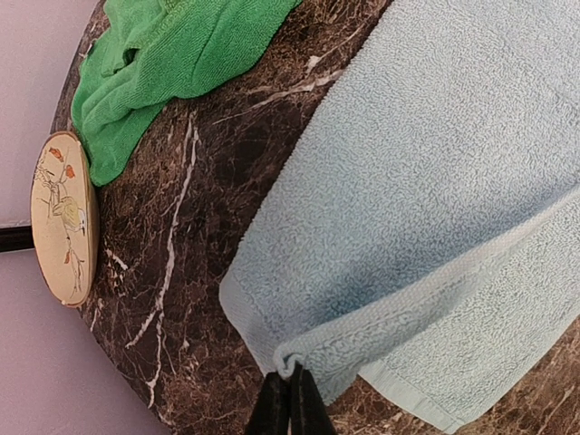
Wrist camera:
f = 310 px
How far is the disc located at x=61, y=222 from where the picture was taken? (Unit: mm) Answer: around 305mm
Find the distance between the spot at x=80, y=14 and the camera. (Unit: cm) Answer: around 30.0cm
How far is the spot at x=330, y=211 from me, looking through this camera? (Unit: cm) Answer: around 15.8cm
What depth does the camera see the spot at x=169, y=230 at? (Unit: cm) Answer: around 22.4cm
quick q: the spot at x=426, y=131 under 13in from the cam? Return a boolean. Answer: true
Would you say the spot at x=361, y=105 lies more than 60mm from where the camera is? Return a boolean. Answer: true
